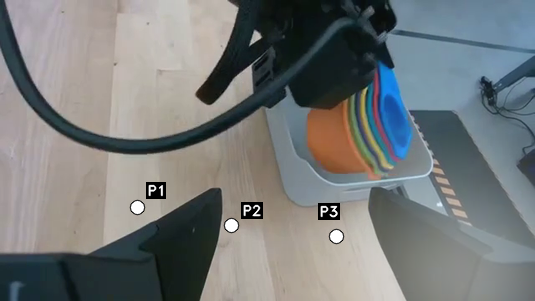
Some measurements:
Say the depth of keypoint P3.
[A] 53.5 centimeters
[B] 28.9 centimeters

[B] 28.9 centimeters

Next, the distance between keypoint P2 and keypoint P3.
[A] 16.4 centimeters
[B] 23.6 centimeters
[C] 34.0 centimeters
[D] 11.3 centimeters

[D] 11.3 centimeters

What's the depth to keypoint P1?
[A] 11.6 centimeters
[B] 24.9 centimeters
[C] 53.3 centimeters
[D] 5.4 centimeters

[B] 24.9 centimeters

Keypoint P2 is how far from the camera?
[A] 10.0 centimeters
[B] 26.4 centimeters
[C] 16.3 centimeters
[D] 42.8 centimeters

[B] 26.4 centimeters

